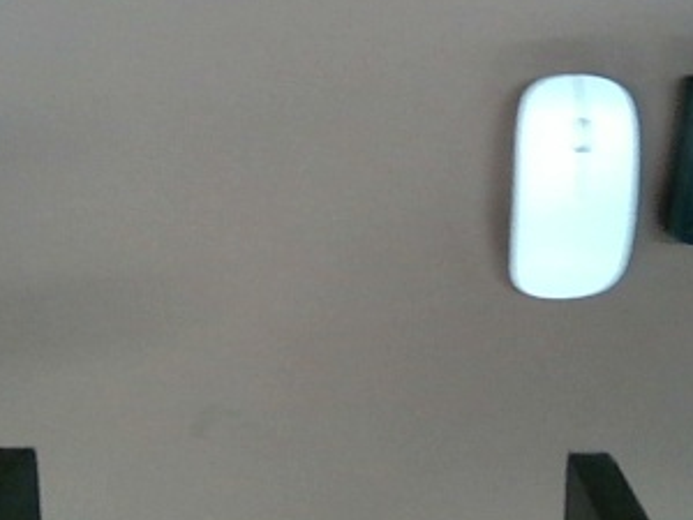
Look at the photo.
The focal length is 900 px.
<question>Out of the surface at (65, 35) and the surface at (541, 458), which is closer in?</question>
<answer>Should be the surface at (65, 35).</answer>
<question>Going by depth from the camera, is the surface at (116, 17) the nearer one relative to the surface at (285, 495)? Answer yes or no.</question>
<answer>yes</answer>
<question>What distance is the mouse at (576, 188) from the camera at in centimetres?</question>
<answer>It's 42 centimeters away.</answer>
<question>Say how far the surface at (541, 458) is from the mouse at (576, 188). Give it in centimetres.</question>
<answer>About 16 centimeters.</answer>
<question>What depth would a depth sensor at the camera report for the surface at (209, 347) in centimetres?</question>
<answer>Roughly 46 centimeters.</answer>
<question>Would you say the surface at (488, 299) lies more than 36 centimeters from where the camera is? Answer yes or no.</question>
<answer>yes</answer>
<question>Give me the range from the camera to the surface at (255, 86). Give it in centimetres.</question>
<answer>42 centimeters.</answer>
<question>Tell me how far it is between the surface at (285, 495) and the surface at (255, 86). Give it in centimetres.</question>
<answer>roughly 22 centimeters</answer>
